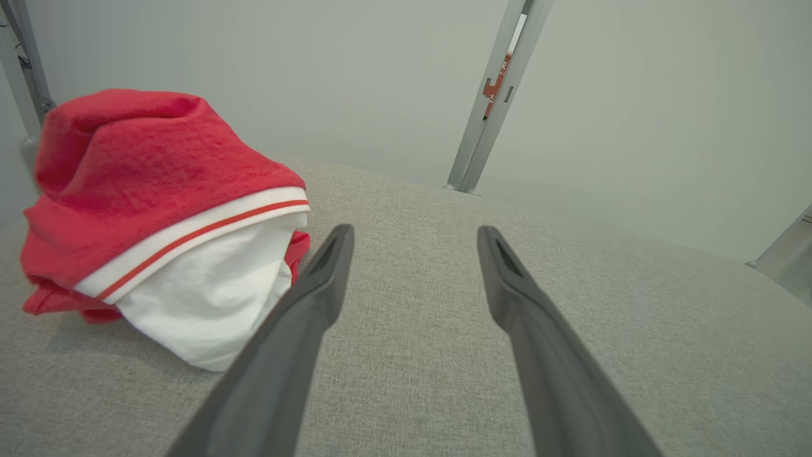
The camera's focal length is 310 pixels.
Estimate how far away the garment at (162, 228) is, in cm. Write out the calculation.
Real size ~ 12.9 cm
Edge pixels: (133, 323), (203, 99)
Size in the image = sqrt((203 - 133)**2 + (323 - 99)**2) = 235 px
Distance = focal length * real size / size in the image = 310 * 12.9 / 235 = 17.0 cm
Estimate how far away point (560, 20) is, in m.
0.599
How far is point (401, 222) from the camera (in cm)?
35.3
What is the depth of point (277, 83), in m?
0.670
